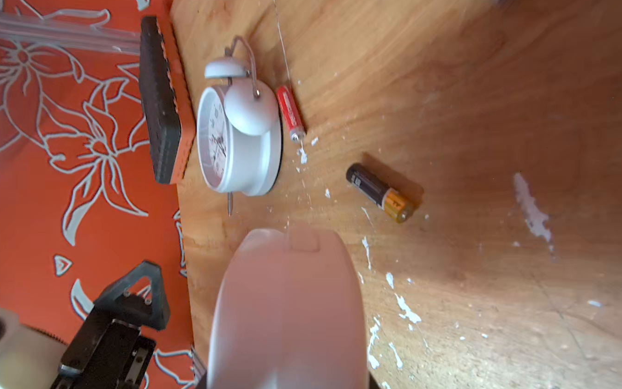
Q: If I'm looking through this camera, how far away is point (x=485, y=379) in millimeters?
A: Approx. 160 millimeters.
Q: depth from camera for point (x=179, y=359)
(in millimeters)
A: Approx. 753 millimeters.
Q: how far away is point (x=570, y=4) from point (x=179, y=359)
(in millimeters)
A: Approx. 889 millimeters.
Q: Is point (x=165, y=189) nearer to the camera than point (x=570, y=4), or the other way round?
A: Point (x=570, y=4).
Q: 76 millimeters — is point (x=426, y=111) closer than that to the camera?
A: Nope.
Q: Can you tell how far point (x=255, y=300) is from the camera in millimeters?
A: Approx. 75 millimeters.
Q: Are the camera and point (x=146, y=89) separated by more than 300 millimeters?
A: Yep.
